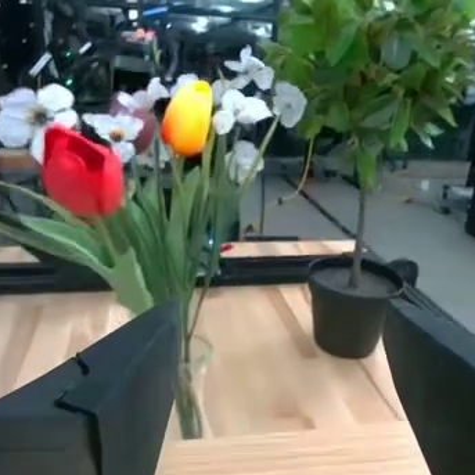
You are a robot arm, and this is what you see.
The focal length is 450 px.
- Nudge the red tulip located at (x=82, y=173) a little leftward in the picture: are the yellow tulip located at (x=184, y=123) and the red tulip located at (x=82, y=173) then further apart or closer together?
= further apart
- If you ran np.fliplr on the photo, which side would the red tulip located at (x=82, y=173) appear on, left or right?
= right
